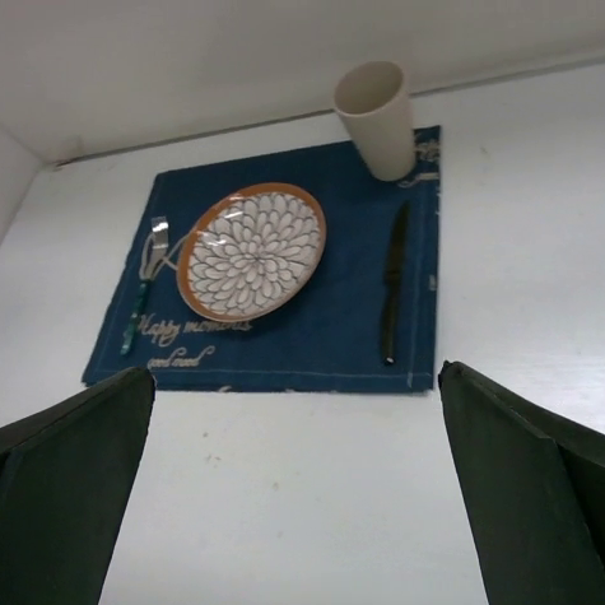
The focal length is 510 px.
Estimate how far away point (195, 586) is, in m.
0.497
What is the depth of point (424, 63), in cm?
68.5
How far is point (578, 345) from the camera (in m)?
0.473
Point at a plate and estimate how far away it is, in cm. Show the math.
Position in the image: (252, 251)
Edge pixels: (179, 288), (322, 217)
Apparent size = √((322 − 179)² + (288 − 217)²) = 160 px
Physical size ≈ 20.4 cm
Depth = focal length × physical size / apparent size = 510 × 20.4 / 160 = 65.0 cm
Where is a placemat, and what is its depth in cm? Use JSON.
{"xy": [317, 343], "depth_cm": 57.3}
